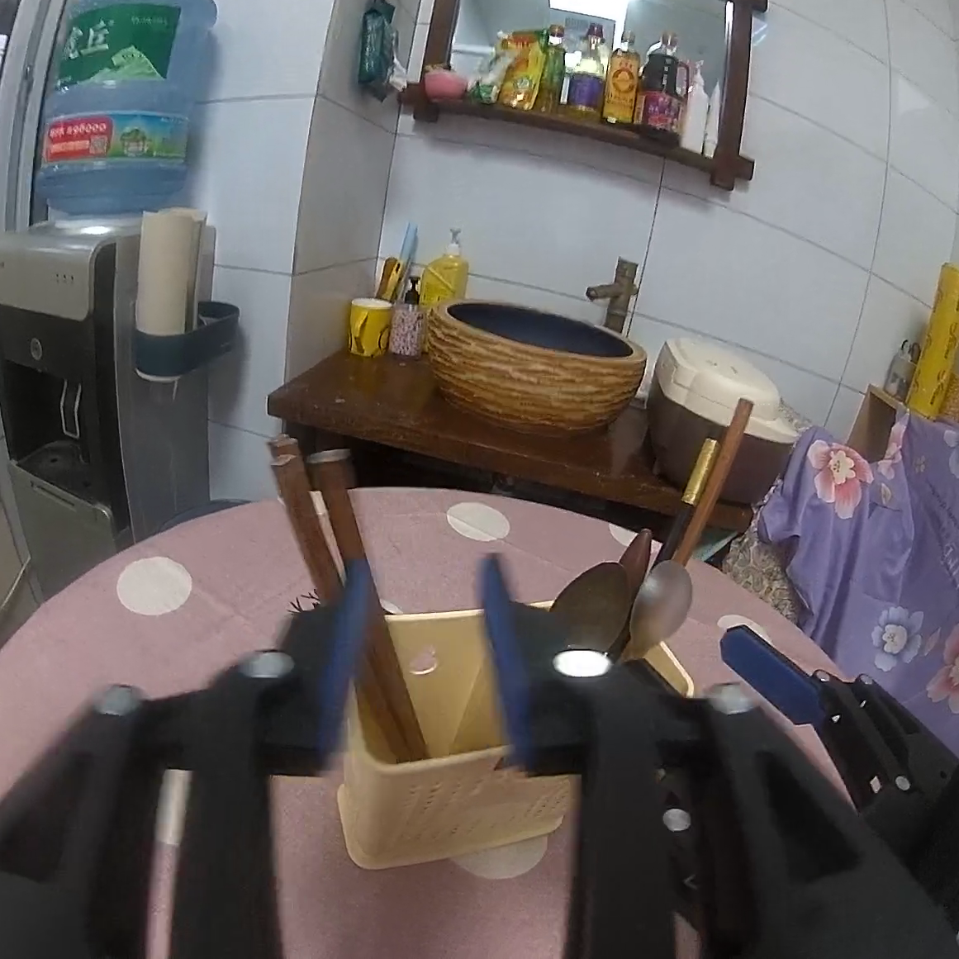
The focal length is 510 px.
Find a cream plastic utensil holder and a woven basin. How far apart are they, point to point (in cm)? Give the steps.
Cream plastic utensil holder: pixel (456, 803), depth ≈ 16.7 cm
Woven basin: pixel (529, 364), depth ≈ 69.6 cm
Difference in the image plane ≈ 28.7 cm
Depth difference = 69.6 - 16.7 = 52.9 cm
Straight-line distance = sqrt(difference in the image plane^2 + depth difference^2) = sqrt(28.7^2 + 52.9^2) = 60.2 cm
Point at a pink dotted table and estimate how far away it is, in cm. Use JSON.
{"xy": [92, 629], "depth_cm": 31.3}
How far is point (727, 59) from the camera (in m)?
0.712
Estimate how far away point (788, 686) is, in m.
0.139
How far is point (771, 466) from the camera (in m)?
0.614
